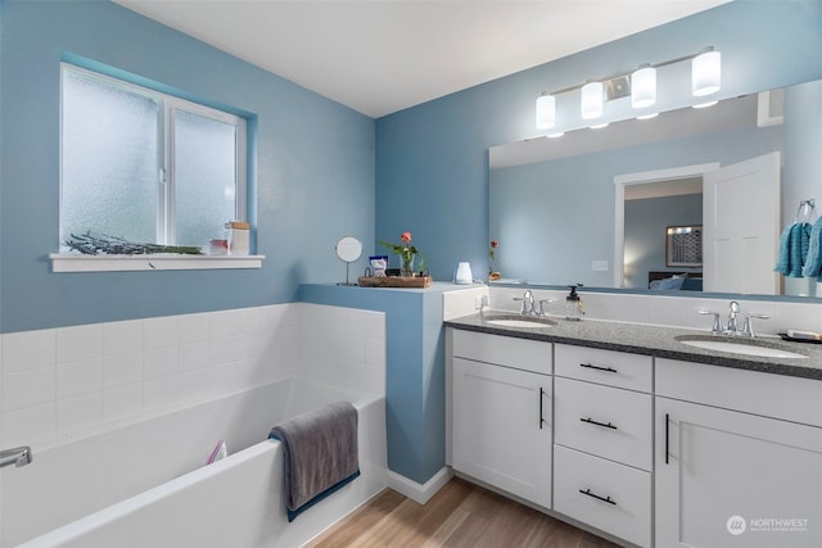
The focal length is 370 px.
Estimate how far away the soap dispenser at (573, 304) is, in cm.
200.8
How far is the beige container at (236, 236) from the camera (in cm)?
213.3
